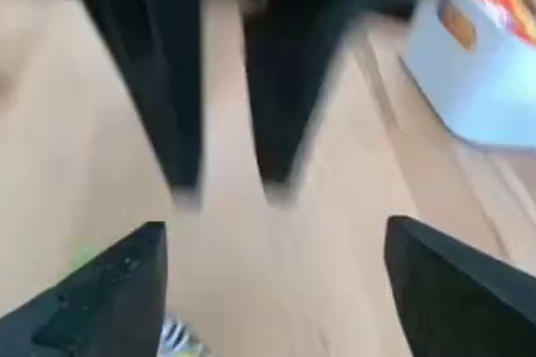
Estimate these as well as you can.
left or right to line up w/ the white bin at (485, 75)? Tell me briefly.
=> My answer: right.
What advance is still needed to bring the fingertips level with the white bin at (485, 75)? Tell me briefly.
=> Something like 25.3 centimeters.
